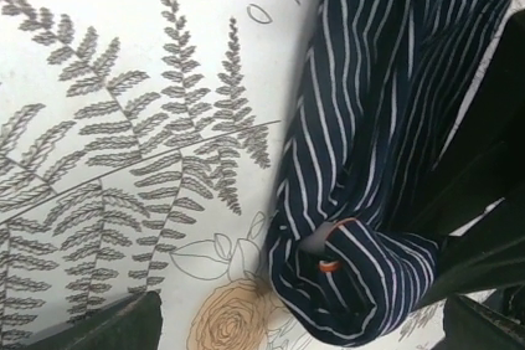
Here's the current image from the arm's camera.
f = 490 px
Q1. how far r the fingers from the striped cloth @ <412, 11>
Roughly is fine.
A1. That's about 4 inches.

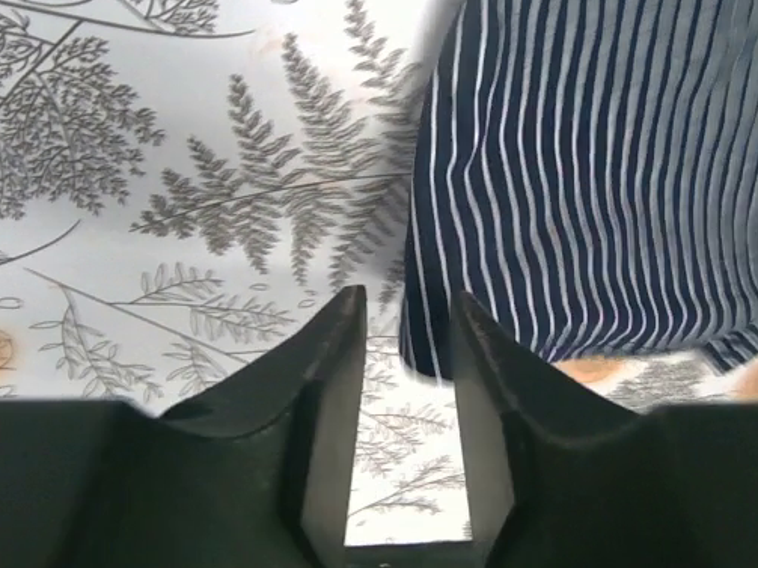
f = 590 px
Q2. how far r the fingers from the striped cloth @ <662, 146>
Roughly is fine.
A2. That's about 4 inches.

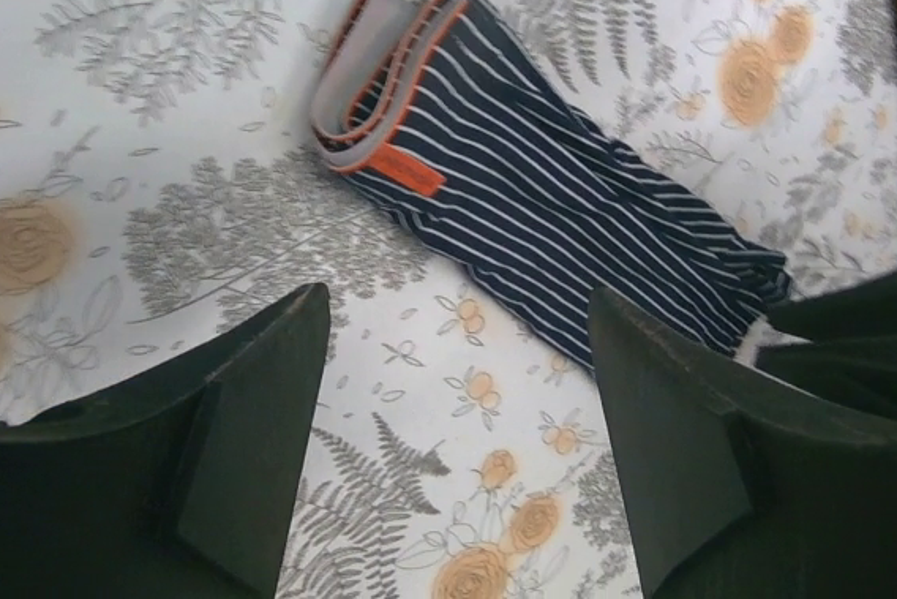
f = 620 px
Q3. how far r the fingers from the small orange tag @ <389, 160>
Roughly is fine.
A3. That's about 3 inches.

